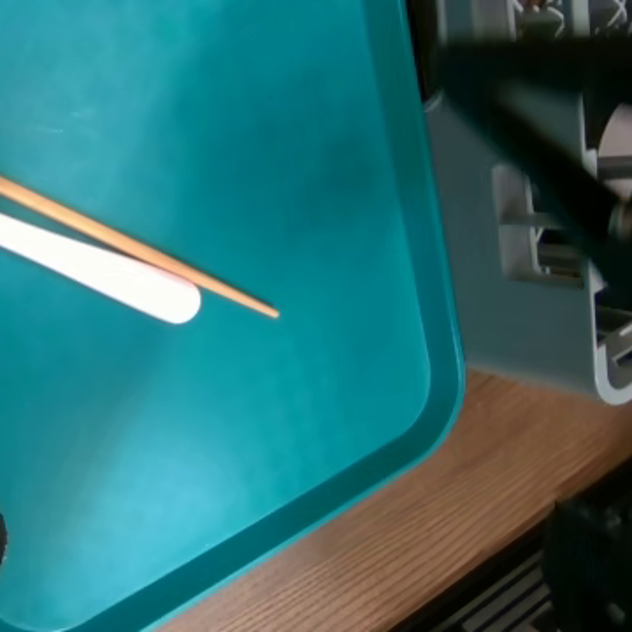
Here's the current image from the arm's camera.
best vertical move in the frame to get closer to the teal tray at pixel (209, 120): up
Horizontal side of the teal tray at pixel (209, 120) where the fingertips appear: right
